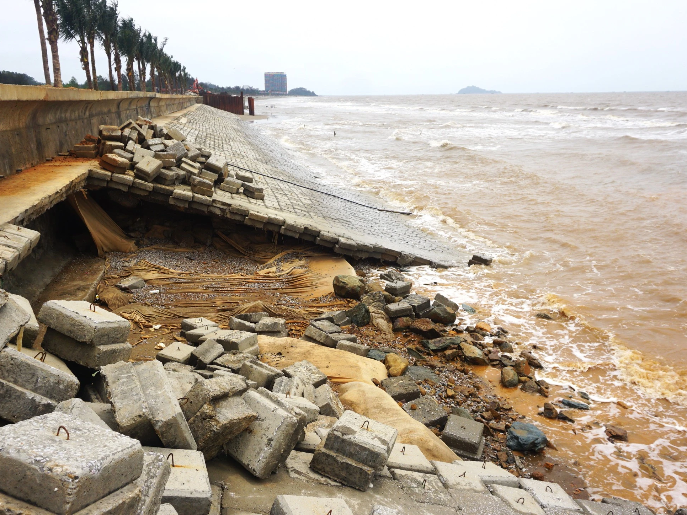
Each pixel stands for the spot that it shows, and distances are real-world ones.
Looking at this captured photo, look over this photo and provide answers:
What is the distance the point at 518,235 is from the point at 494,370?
7694 millimetres

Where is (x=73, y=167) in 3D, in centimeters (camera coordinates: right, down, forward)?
(-475, -157, 888)

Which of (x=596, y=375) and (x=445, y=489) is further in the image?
(x=596, y=375)

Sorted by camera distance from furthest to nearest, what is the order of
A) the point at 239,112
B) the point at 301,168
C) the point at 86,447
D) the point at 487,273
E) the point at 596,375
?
the point at 239,112 → the point at 301,168 → the point at 487,273 → the point at 596,375 → the point at 86,447

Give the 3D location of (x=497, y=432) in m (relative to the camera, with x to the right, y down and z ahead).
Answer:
(1.75, 2.00, 5.83)

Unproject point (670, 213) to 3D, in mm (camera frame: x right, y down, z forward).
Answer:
(10356, -1396, 16228)

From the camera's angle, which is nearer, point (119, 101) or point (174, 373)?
point (174, 373)

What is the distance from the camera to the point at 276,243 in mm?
10305

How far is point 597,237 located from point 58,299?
13.0 meters

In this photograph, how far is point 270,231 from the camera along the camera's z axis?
10.4m

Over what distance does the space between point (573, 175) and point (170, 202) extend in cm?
1915

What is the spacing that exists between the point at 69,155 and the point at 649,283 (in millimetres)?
12143

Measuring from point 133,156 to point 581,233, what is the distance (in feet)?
38.4

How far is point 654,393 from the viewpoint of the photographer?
7018 millimetres

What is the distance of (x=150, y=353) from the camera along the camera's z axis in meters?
5.95

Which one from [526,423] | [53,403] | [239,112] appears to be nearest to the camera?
[53,403]

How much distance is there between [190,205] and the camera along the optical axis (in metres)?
9.49

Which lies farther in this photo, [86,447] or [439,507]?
[439,507]

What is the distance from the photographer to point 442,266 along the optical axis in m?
11.3

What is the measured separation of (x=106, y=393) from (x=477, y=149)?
102 ft

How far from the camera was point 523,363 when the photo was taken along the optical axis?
23.9 ft

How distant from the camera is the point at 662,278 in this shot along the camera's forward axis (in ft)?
36.0

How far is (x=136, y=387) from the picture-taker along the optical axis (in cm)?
327
